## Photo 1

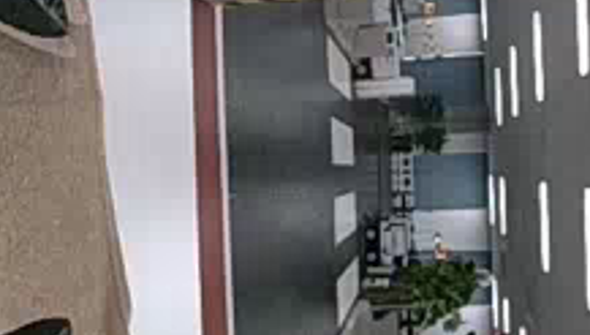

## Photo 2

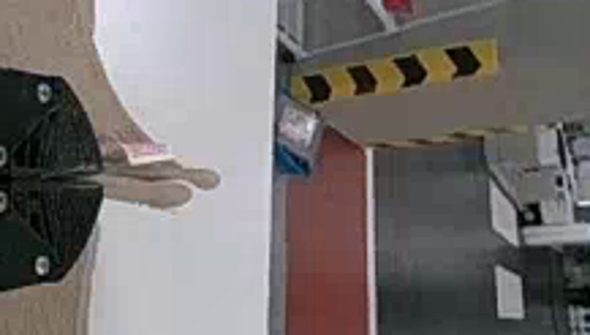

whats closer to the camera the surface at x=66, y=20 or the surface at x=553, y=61 The surface at x=66, y=20
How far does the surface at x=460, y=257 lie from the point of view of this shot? Around 4.84 m
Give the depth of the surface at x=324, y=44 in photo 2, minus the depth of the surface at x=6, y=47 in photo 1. 1.93 m
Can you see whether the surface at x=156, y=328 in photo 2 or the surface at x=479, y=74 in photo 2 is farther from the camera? The surface at x=479, y=74 in photo 2
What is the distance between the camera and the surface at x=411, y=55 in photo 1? Around 11.36 m
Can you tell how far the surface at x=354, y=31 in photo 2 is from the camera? Around 2.20 m
